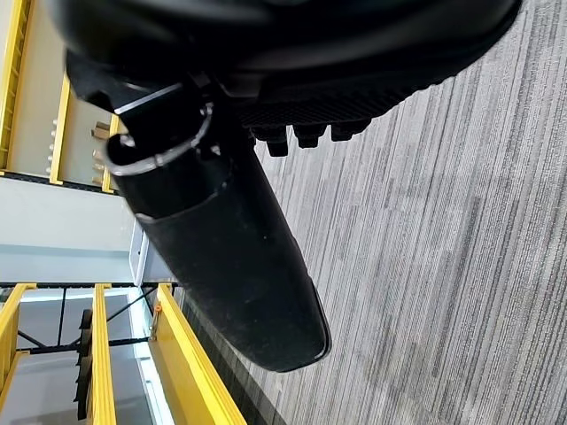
(1) Which object has the greater depth, point (158,20) or point (161,253)?
Solution: Point (161,253)
(2) Nearer to camera: point (104,378), or point (358,269)?
Solution: Point (358,269)
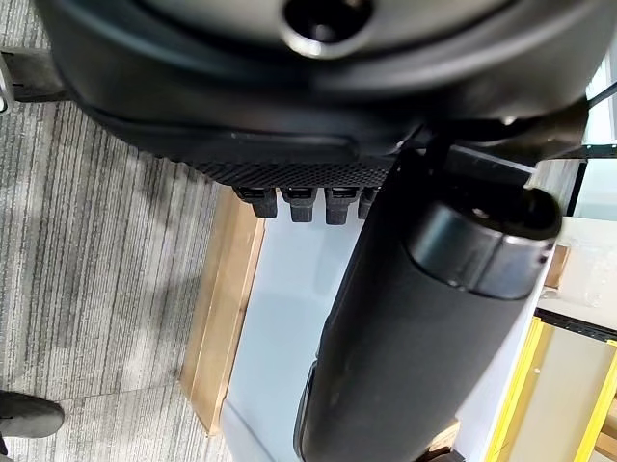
(3) Which object has the greater depth, point (533,267) or point (150,236)?
Solution: Point (150,236)
(4) Nearer to camera: point (13,419), or point (255,207)?
Solution: Point (255,207)
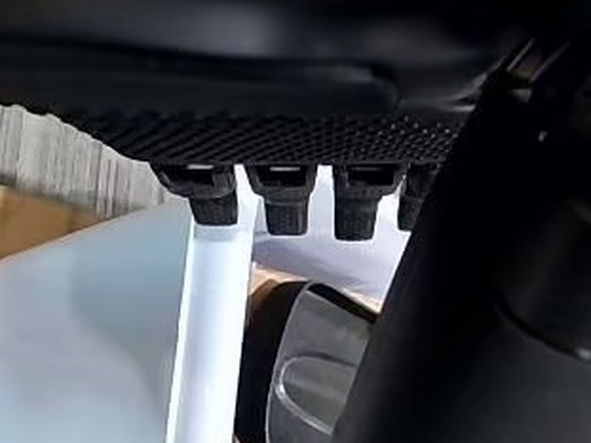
(5) Which object has the greater depth, point (135,88) or point (67,143)?
Solution: Point (67,143)
(6) Nearer to camera: point (348,327), or point (413,231)?
Solution: Point (413,231)
